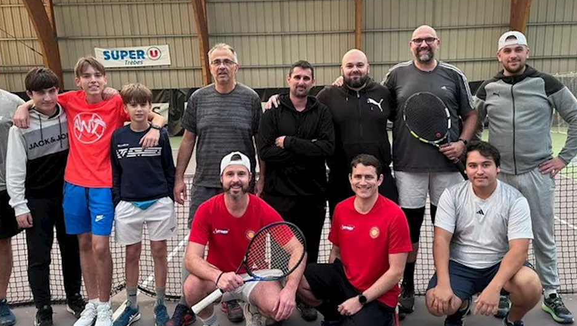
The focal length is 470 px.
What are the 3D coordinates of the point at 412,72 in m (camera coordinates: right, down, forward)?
(0.97, -0.71, 3.63)

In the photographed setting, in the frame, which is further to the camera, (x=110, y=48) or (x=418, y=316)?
(x=110, y=48)

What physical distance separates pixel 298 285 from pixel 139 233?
1268 millimetres

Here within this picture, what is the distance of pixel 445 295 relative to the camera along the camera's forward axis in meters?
2.98

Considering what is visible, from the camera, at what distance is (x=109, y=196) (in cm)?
346

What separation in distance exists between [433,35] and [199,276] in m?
2.46

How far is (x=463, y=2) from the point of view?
62.8ft

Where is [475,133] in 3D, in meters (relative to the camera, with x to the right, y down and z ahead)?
(1.50, -0.23, 3.70)

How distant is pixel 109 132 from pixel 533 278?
3.10 m

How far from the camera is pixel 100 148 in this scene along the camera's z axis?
3.48 meters

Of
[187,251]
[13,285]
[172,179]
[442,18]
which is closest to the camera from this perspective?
[187,251]

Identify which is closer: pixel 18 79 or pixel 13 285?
pixel 13 285

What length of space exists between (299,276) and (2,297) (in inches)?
97.9

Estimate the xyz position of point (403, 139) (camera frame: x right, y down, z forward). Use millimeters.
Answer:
(891, -182, 3579)

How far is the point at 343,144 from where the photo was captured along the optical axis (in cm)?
356

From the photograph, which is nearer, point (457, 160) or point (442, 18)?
point (457, 160)

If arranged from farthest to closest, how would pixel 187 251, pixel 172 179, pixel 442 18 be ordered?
pixel 442 18 > pixel 172 179 > pixel 187 251

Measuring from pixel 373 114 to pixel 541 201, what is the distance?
1419mm

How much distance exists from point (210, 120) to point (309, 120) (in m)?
0.77

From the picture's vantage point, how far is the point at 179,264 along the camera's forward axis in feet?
17.2

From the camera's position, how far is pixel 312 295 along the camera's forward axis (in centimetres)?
320

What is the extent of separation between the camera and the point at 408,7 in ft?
63.2

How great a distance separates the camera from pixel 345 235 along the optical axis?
3.17 meters
